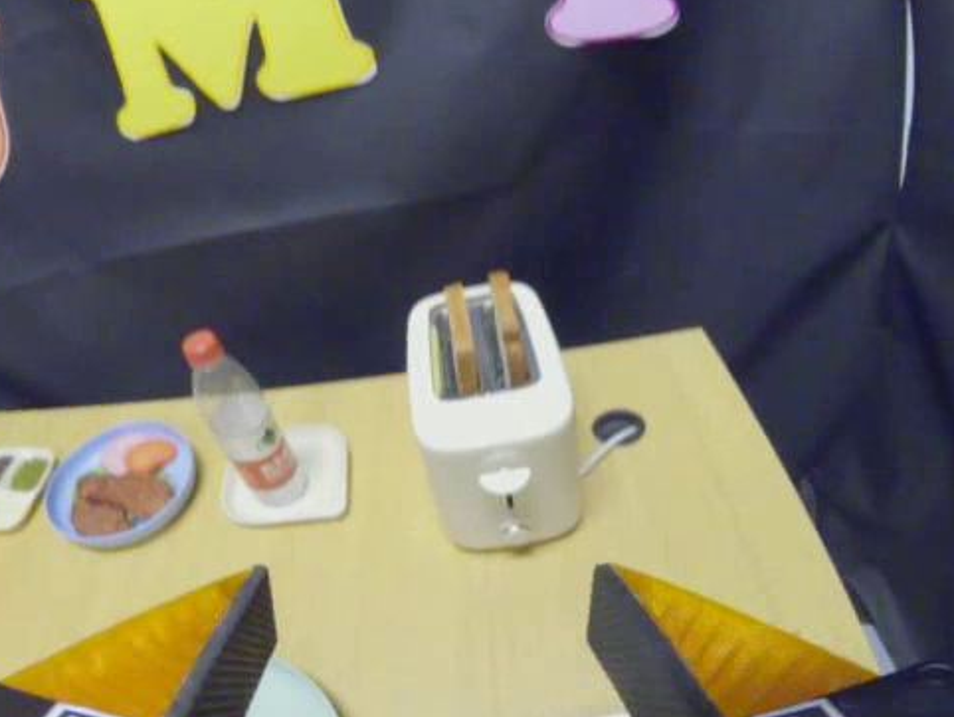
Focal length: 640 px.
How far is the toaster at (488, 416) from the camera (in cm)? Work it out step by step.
Actual size ~ 12.0 cm
Edges: (413, 435), (575, 395)
Size in pixels = sqrt((575 - 413)**2 + (435 - 395)**2) = 167 px
Depth = focal length * actual size / size in pixels = 640 * 12.0 / 167 = 46.0 cm
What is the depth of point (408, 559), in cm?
53.1
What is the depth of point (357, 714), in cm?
38.8
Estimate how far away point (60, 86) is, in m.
0.666
